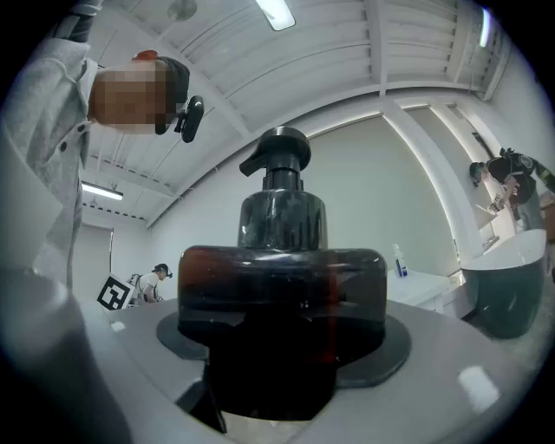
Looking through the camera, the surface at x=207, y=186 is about 192.0 cm away.
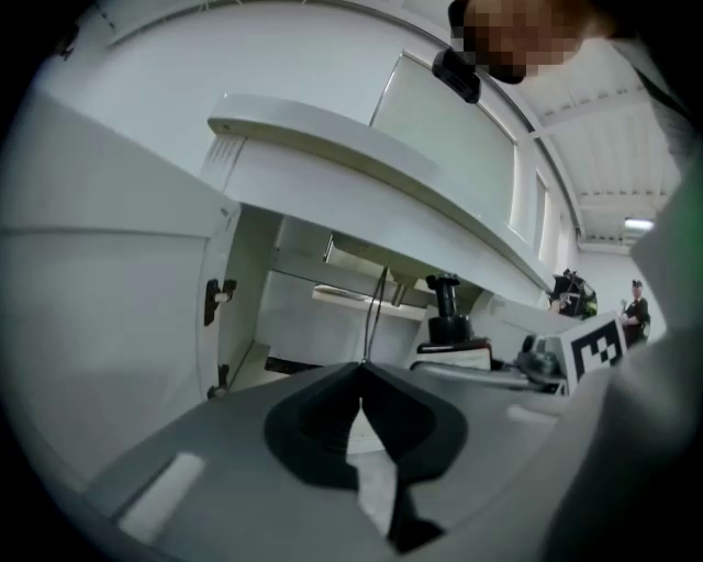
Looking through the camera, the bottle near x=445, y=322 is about 15.1 cm away.
